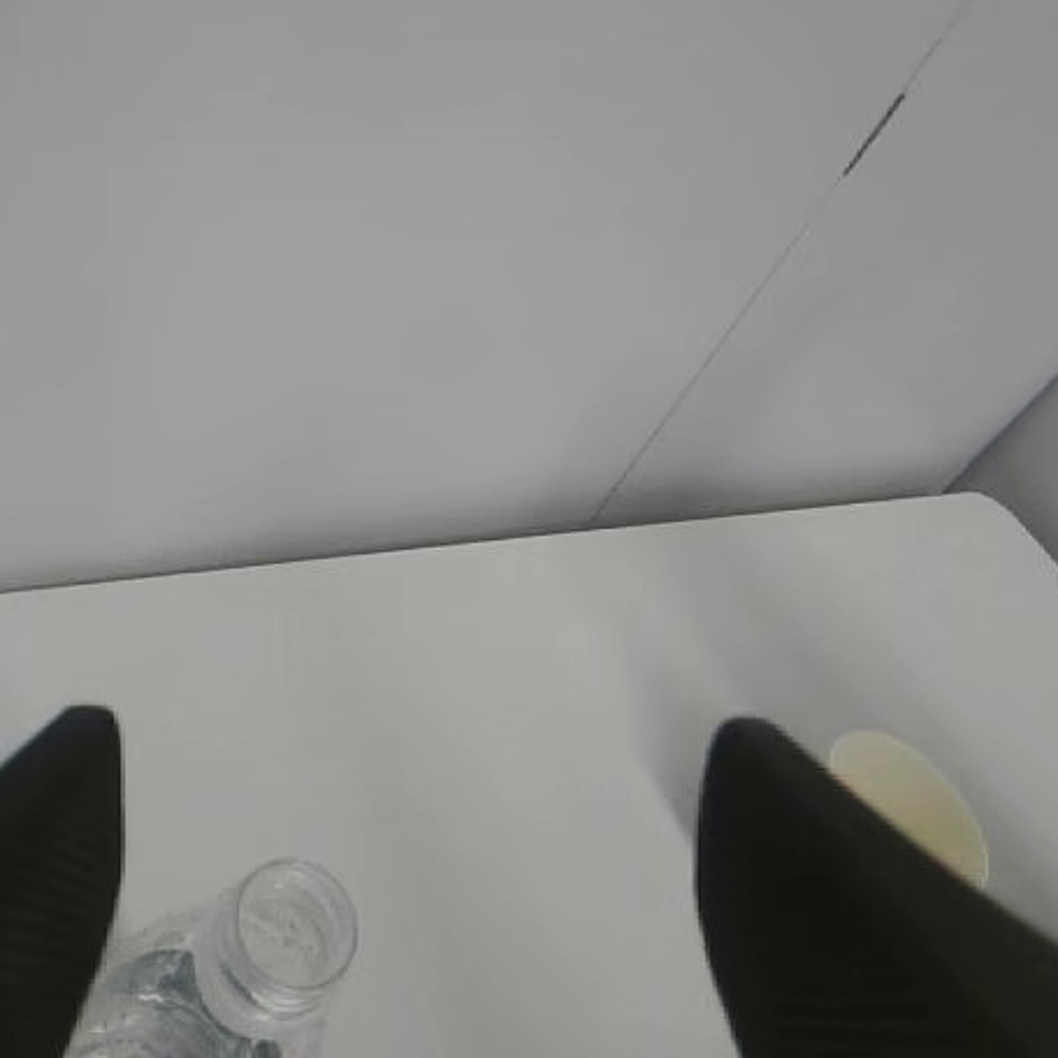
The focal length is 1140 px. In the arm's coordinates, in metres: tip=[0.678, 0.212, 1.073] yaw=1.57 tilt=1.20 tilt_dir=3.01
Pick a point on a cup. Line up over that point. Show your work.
Cup: pixel (915, 794)
Spot straight below the gripper: below the image
Error right in the image: about 0.315 m
Error up in the image: about 0.197 m
Image right, in the arm's axes = (cos(yaw), sin(yaw)) = (cos(1.57), sin(1.57)) = (0.001, 1.000)
Image up, in the arm's axes = (-sin(yaw), cos(yaw)) = (-1.000, 0.001)
Move = error right * image right + error up * image up = 0.315 * (0.001, 1.000) + 0.197 * (-1.000, 0.001) = (-0.197, 0.315) m
New position = tip + move = (0.678, 0.212) + (-0.197, 0.315) = (0.481, 0.527) m
Distance to move = sqrt((-0.197)^2 + 0.315^2) = 0.372 m
Already lined up (within 0.02 m)? 0.372 >= 0.02, so no
